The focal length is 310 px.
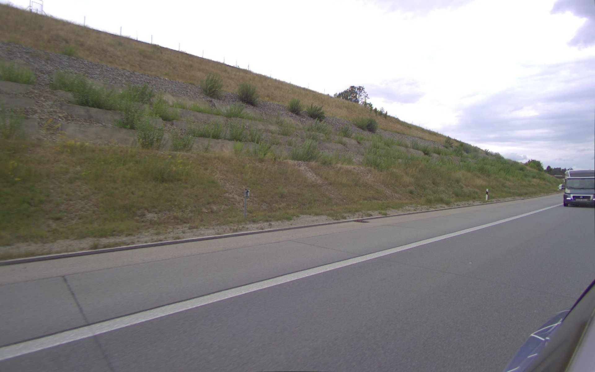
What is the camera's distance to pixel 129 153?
12.3 metres

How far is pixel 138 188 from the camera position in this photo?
10.5 meters

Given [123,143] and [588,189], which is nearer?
[123,143]

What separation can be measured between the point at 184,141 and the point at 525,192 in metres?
42.2

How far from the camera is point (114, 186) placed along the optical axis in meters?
10.1

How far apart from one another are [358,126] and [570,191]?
28.0 m

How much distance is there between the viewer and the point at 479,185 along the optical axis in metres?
33.8

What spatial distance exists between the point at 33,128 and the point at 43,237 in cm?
821

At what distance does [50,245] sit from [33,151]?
5520 millimetres

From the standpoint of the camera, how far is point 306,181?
54.3ft

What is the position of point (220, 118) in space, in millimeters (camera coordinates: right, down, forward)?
(-5692, -4806, 24066)

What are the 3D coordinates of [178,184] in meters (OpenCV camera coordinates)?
(-4.32, 0.06, 11.54)

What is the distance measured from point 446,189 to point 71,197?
24.6 metres

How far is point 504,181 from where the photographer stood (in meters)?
41.1

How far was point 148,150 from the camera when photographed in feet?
44.2

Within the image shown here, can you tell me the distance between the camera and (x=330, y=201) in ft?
50.3

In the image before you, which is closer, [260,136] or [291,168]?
[291,168]

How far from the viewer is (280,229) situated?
33.1ft

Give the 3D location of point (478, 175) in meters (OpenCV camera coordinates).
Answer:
(23.29, -0.80, 38.77)

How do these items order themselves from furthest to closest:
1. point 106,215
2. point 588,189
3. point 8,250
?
point 588,189
point 106,215
point 8,250

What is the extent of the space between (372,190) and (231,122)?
992 cm

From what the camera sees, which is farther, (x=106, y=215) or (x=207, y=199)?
(x=207, y=199)

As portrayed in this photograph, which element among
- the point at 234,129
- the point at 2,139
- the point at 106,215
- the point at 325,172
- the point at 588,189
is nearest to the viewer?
the point at 106,215
